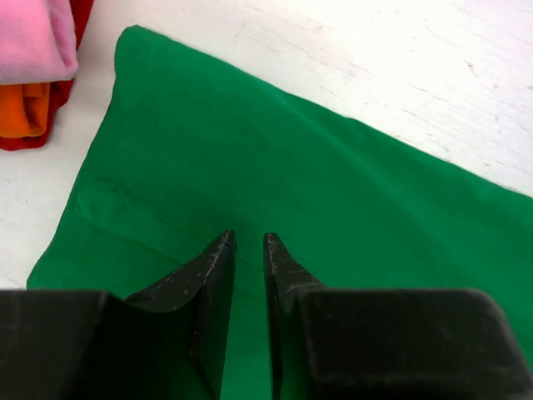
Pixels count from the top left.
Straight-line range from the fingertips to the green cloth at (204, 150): 7 centimetres.
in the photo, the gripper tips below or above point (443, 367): Above.
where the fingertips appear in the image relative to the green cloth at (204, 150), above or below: Below.
